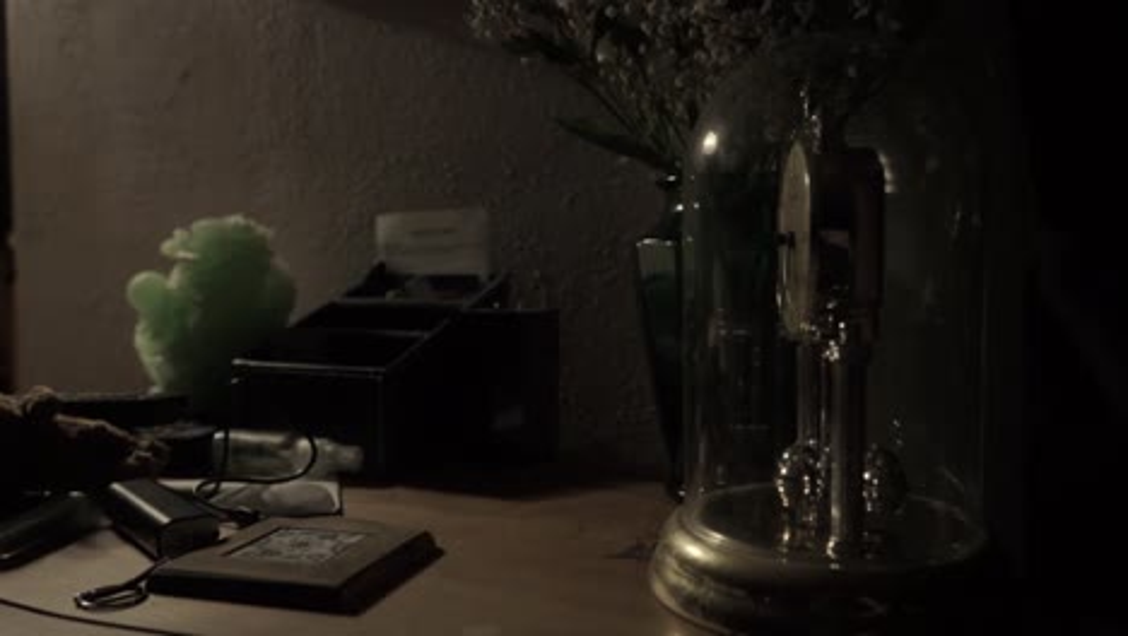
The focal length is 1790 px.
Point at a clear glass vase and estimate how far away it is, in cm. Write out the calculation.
Pixel: (664, 324)
Endpoints: (659, 179), (671, 497)
Span in pixels = √((671 − 659)² + (497 − 179)²) = 318 px
Physical span ≈ 18.7 cm
Depth = focal length × physical span ÷ span in pixels = 1790 × 18.7 ÷ 318 = 105.3 cm
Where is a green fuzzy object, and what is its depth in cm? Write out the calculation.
Pixel: (208, 307)
Endpoints: (160, 391), (254, 222)
Span in pixels = √((254 − 160)² + (391 − 222)²) = 193 px
Physical span ≈ 13.3 cm
Depth = focal length × physical span ÷ span in pixels = 1790 × 13.3 ÷ 193 = 123.4 cm
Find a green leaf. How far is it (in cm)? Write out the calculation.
Pixel: (615, 143)
Endpoints: (557, 119), (673, 167)
Span in pixels = √((673 − 557)² + (167 − 119)²) = 126 px
Physical span ≈ 7.4 cm
Depth = focal length × physical span ÷ span in pixels = 1790 × 7.4 ÷ 126 = 105.1 cm
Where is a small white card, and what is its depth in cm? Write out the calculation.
Pixel: (435, 242)
Endpoints: (377, 239), (488, 242)
Span in pixels = √((488 − 377)² + (242 − 239)²) = 111 px
Physical span ≈ 7.9 cm
Depth = focal length × physical span ÷ span in pixels = 1790 × 7.9 ÷ 111 = 127.4 cm
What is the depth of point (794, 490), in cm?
89.9
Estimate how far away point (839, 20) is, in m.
0.982
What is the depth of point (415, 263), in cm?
128.2
